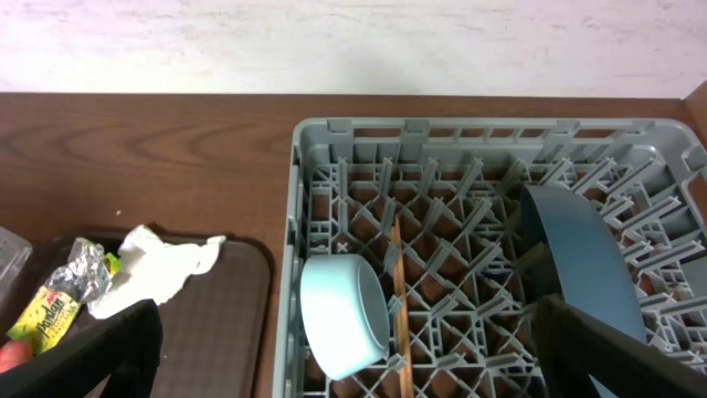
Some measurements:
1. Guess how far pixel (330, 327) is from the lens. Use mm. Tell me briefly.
Along the camera's viewing axis, pixel (330, 327) is 302 mm out.
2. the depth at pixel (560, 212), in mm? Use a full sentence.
The distance between the camera and pixel (560, 212) comes out to 273 mm.
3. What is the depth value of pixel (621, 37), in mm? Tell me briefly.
The distance from the camera to pixel (621, 37) is 493 mm.
